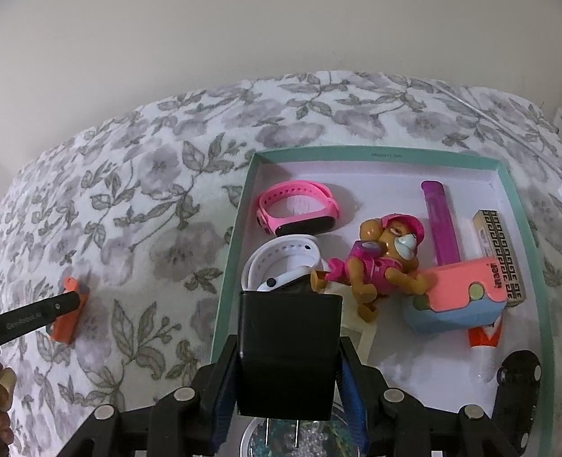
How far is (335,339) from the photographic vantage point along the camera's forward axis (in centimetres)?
9.8

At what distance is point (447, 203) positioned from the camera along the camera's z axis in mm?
209

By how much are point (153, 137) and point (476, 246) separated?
0.41m

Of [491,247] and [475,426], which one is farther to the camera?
[491,247]

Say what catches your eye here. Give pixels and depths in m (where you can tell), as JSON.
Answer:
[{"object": "block", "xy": [68, 317], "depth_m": 0.209}, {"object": "patterned small box", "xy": [501, 259]}, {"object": "tube", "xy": [485, 344], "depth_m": 0.128}, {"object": "black plug adapter", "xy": [288, 353], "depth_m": 0.096}, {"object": "mint-rimmed box", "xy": [524, 223]}, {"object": "white band", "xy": [281, 263]}]

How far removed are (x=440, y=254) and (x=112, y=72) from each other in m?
0.59

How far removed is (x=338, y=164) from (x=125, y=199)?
0.808 ft

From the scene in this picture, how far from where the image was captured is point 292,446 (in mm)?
116

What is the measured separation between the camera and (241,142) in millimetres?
295

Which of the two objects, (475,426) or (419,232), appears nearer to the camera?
(475,426)

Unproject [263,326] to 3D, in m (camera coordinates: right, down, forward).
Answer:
(-0.007, 0.038, 0.102)

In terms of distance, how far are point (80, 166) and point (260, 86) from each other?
0.33 m

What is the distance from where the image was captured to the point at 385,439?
55 mm

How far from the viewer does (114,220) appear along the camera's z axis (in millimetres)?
283

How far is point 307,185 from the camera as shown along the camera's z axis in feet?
0.74

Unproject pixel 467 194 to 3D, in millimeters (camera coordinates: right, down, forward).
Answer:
(168, -37, 210)

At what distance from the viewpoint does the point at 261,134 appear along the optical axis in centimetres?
29.4
